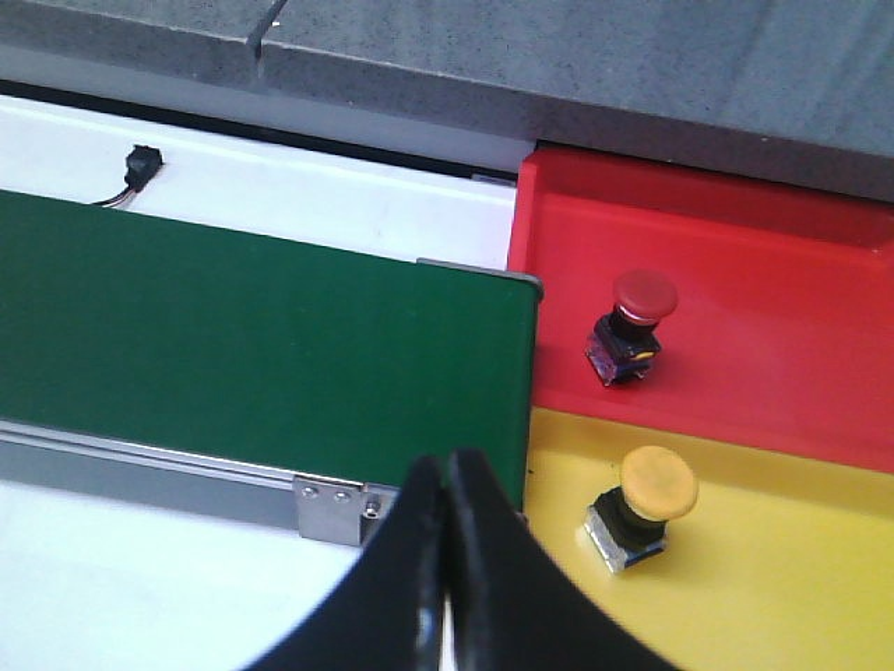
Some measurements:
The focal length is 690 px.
Give me the width of the yellow button, please. Measure in centimeters. Just the number.
3.6
So how far away from us is the yellow tray @ (774, 576) in this picture? Measure in centimeters. Just the number.
38.8
From the camera's point of view, is the yellow button or the red tray @ (777, 338) farther away?
red tray
Not the pixel distance, the real one: how far is the yellow tray @ (774, 576) from the red tray @ (777, 338)? Measure in centimeters. Just the number.
18.1
